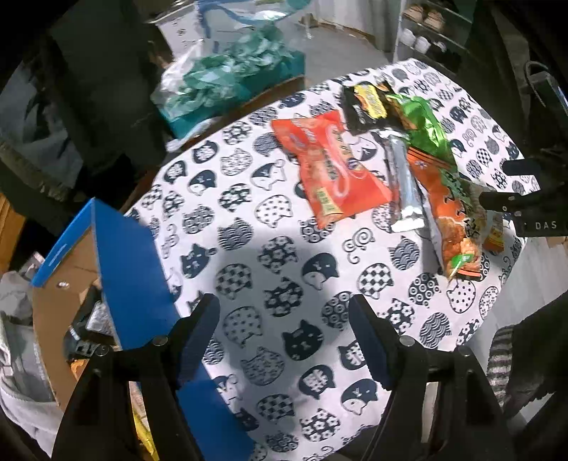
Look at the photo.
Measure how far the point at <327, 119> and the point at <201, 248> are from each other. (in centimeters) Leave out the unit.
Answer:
20.7
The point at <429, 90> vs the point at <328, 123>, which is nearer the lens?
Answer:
point at <328, 123>
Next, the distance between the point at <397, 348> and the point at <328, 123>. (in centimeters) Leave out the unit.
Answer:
23.1
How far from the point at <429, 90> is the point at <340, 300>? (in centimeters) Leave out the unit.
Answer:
41.8
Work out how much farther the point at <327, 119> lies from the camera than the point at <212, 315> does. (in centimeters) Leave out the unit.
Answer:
13.0
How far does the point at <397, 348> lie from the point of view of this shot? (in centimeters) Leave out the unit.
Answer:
6.6
